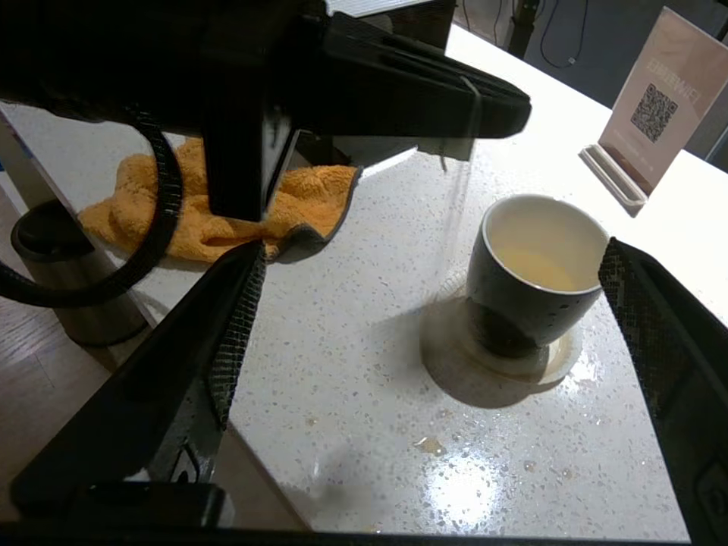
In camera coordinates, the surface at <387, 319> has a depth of 0.386 m.
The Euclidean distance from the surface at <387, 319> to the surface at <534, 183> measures 0.240 m.
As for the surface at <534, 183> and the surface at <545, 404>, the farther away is the surface at <534, 183>.
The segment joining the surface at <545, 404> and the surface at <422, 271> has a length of 0.147 m.
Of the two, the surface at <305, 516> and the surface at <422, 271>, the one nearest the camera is the surface at <305, 516>.
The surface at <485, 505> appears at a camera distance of 0.297 m.
